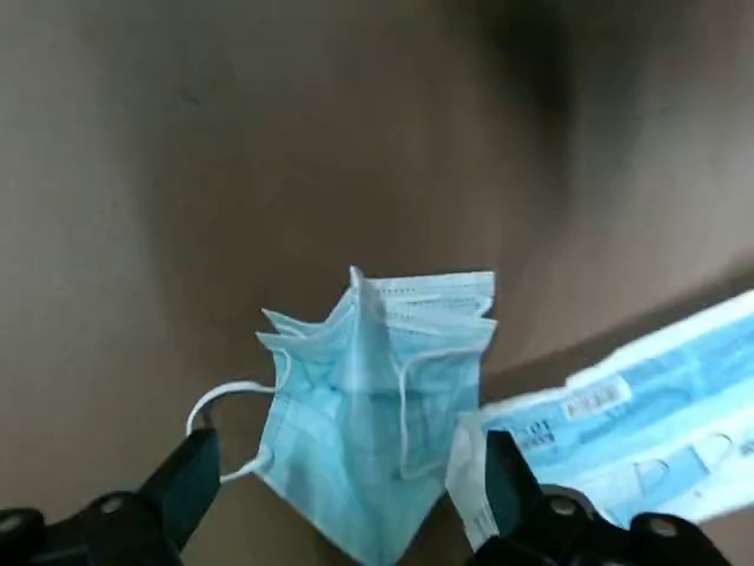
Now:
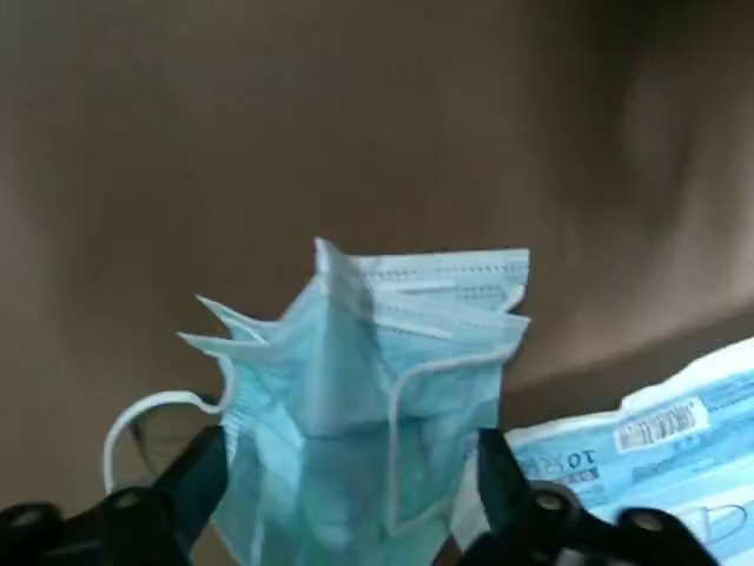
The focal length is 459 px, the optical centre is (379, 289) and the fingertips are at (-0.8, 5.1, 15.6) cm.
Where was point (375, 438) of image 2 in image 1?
[388, 408]
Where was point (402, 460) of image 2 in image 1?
[407, 426]
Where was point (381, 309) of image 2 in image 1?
[390, 315]
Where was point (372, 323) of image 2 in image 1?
[385, 326]
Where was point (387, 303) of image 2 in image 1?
[394, 311]
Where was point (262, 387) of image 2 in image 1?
[306, 373]
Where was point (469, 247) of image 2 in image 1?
[450, 270]
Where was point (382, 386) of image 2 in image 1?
[393, 370]
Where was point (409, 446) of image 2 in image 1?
[412, 416]
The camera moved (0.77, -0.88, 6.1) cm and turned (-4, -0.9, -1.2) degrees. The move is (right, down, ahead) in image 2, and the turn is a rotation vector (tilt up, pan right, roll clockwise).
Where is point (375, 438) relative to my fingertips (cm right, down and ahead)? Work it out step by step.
Same point in image 1: (388, 408)
Lens distortion: small
Without the rotation = (388, 408) rotated by (4, 0.9, 1.2) degrees = (393, 375)
Disparity in y = 375 - 438 = -63 px
Pixels from centre = 375 - 289 = 86 px
Depth = (focal length × move down - pixels from centre × move ahead) / disparity = (459 × (-0.88) - 86 × 6.1) / (-63) = (-403.92 - 524.6) / (-63) = -928.52 / (-63) = 14.7 cm
Right of the camera = (x - centre x) × depth / focal length = (375 - 379) × 14.7 / 459 = -0.1 cm
Down from the camera = (y - centre y) × depth / focal length = (438 - 289) × 14.7 / 459 = 4.8 cm
From the fingertips = (right, down, depth) - fingertips = (-0.1, 4.8, 14.7) - (-0.8, 5.1, 15.6) = (0.7, -0.3, -0.9) cm
Is that point where the fingertips would close? yes
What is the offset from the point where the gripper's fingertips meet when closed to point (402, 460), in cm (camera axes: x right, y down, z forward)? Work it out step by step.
Same point in image 1: (407, 426)
Lens distortion: small
Without the rotation = (407, 426) rotated by (4, 0.9, 1.2) degrees = (411, 392)
Disparity in y = 392 - 460 = -68 px
Pixels from centre = 392 - 289 = 103 px
Depth = (focal length × move down - pixels from centre × move ahead) / disparity = (459 × (-0.88) - 103 × 6.1) / (-68) = (-403.92 - 628.3) / (-68) = -1032.22 / (-68) = 15.2 cm
Right of the camera = (x - centre x) × depth / focal length = (402 - 379) × 15.2 / 459 = 0.8 cm
Down from the camera = (y - centre y) × depth / focal length = (460 - 289) × 15.2 / 459 = 5.7 cm
From the fingertips = (right, down, depth) - fingertips = (0.8, 5.7, 15.2) - (-0.8, 5.1, 15.6) = (1.6, 0.6, -0.4) cm
Is that point where the fingertips would close? yes
